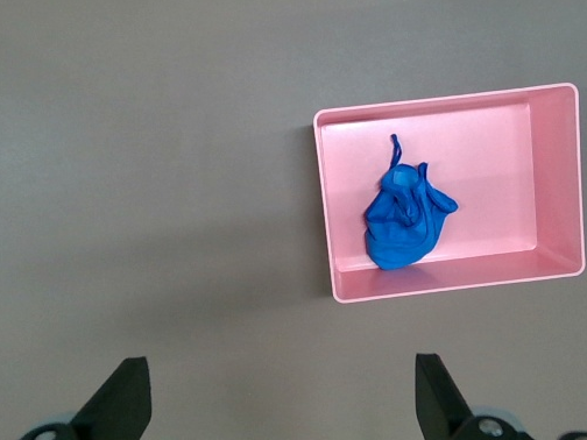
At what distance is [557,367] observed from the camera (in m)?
0.680

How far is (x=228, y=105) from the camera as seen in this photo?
2.065 feet

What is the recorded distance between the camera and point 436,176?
2.073ft

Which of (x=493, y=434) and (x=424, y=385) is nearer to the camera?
(x=493, y=434)

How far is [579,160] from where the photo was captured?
1.740 ft

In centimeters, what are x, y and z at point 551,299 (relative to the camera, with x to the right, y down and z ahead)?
(38.7, 12.0, 66.2)

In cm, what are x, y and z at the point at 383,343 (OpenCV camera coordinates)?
(13.7, 18.7, 68.3)

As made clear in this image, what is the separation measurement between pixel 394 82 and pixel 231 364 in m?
0.481

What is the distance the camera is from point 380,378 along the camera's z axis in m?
0.692

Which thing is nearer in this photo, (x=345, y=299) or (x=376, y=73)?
(x=345, y=299)

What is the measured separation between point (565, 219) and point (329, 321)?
35.5 centimetres

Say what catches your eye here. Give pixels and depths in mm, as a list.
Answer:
- blue wad (403, 221): 607 mm
- pink bin (554, 185): 580 mm

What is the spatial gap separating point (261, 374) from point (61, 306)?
0.316 m

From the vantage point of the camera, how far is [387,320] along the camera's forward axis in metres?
0.676

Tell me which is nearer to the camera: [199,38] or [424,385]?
[424,385]

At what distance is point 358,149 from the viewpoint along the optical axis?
629 millimetres

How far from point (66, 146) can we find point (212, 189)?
21.5 centimetres

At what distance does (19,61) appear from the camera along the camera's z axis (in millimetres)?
630
